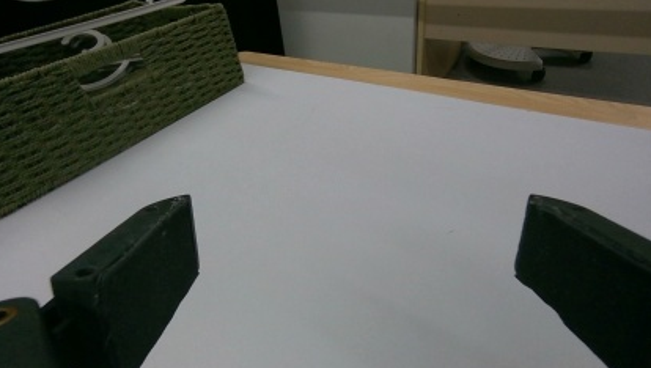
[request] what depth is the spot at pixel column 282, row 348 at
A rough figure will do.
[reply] 9 inches
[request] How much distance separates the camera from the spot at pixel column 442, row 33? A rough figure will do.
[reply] 55 inches
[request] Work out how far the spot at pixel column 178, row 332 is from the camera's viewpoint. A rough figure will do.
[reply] 9 inches
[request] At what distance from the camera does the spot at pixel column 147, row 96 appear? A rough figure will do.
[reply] 18 inches
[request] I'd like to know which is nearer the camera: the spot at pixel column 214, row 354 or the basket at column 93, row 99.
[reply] the spot at pixel column 214, row 354
